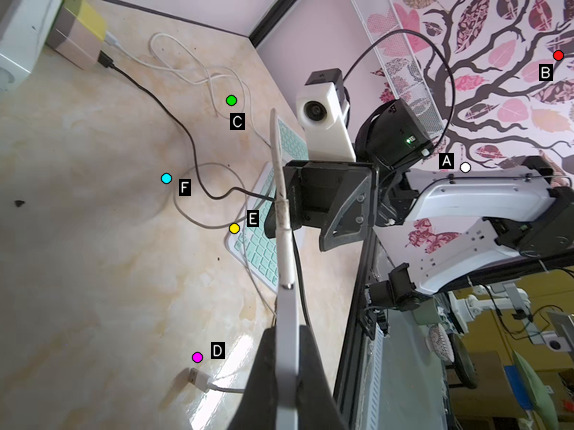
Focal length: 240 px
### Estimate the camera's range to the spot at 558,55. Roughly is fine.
57 cm

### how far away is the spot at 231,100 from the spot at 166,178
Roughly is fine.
28 cm

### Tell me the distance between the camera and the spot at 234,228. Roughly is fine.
38 cm

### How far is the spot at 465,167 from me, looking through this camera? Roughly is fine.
74 cm

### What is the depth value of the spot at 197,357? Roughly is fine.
27 cm

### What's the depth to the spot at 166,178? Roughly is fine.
33 cm

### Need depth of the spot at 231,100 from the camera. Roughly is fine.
52 cm

